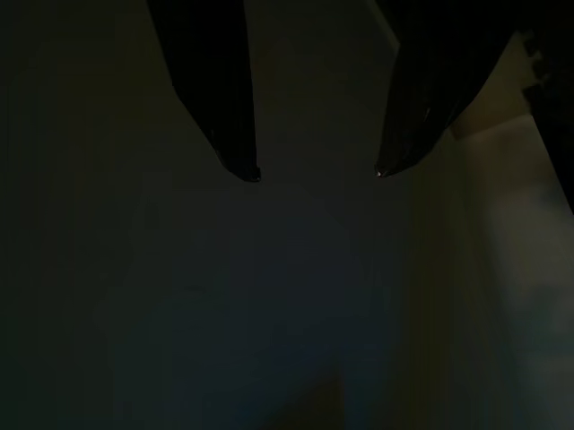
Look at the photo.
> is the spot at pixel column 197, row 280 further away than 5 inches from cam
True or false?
True.
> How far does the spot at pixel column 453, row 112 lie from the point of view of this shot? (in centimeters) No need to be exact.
Maybe 8 centimeters.
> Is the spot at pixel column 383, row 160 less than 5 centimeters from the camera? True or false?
False.
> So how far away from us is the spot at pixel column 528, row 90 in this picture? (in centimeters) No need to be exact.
I'd say 86 centimeters.
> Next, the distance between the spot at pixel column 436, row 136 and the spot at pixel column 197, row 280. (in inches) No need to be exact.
Looks like 6 inches.
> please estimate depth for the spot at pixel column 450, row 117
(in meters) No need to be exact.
I'd say 0.08 meters.
